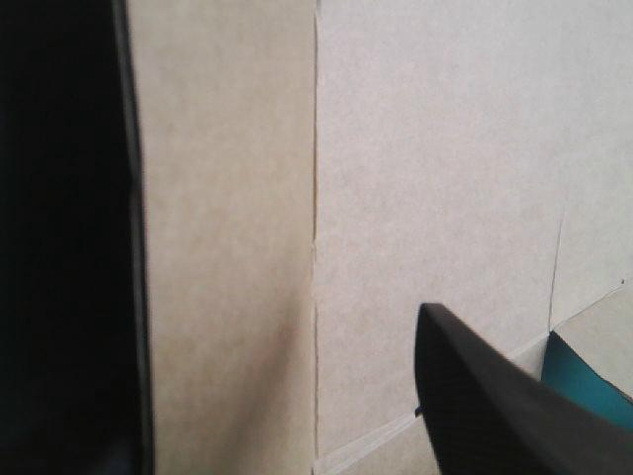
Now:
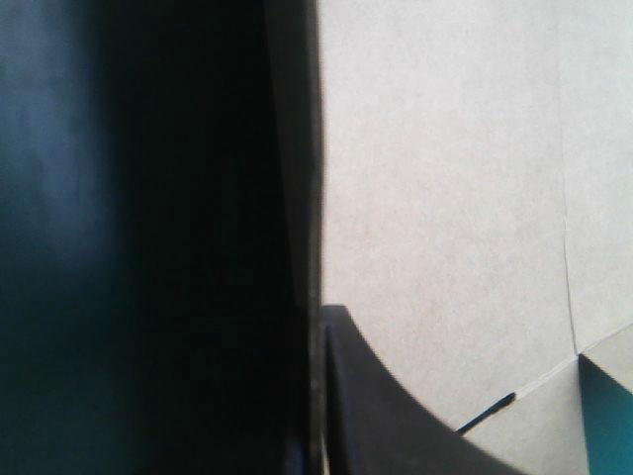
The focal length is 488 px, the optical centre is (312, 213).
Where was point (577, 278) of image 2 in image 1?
[562, 260]
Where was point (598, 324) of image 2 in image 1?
[570, 307]
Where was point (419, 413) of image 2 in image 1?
on the gripper
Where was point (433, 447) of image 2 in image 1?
on the gripper
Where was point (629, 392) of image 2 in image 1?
[590, 375]
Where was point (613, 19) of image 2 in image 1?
out of view
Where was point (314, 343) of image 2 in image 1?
on the gripper
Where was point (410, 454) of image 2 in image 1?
on the gripper
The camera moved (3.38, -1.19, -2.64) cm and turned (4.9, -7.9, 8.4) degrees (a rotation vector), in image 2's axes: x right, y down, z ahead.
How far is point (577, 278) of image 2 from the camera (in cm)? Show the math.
Same point in image 1: (562, 260)
Lens distortion: small
With the camera's turn undone = (562, 260) rotated by (-4.9, 7.9, -8.4) degrees = (665, 262)
Disparity in x = 665 - 577 = 88 px
Pixels from centre = 665 - 312 = 353 px
Depth = (focal length × move right - pixels from centre × move ahead) / disparity = (488 × 3.38 - 353 × (-2.64)) / 88 = (1649.44 - (-931.92)) / 88 = 2581.36 / 88 = 29.3 cm
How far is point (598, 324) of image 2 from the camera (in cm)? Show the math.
Same point in image 1: (570, 307)
Lens distortion: small
With the camera's turn undone = (570, 307) rotated by (-4.9, 7.9, -8.4) degrees = (685, 313)
Disparity in x = 685 - 598 = 87 px
Pixels from centre = 685 - 312 = 373 px
Depth = (focal length × move right - pixels from centre × move ahead) / disparity = (488 × 3.38 - 373 × (-2.64)) / 87 = (1649.44 - (-984.72)) / 87 = 2634.16 / 87 = 30.3 cm
